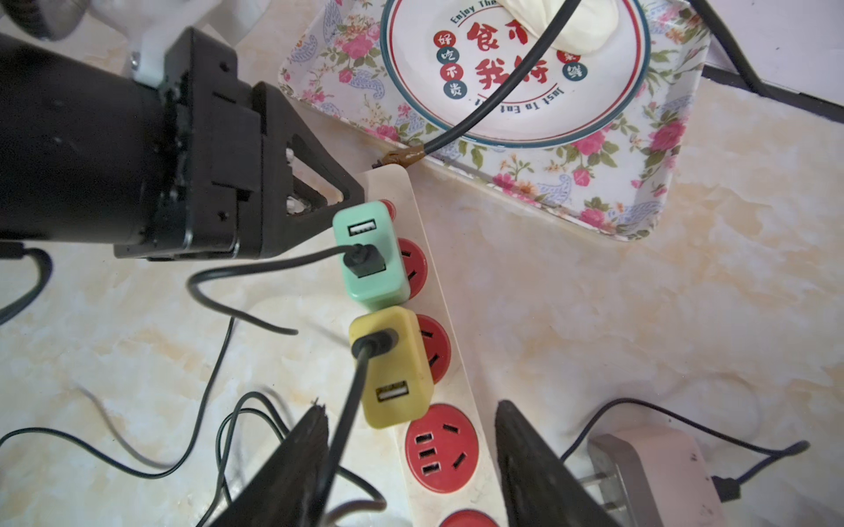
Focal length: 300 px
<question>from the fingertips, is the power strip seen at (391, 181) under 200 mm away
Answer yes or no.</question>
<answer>yes</answer>
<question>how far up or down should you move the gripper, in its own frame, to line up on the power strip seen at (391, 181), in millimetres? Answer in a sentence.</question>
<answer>The gripper should go 40 mm up.</answer>
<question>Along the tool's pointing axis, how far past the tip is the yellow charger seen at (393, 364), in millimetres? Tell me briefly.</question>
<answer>Still 23 mm.</answer>
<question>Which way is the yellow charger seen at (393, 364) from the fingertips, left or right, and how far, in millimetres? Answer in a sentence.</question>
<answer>I'd say 8 mm left.</answer>
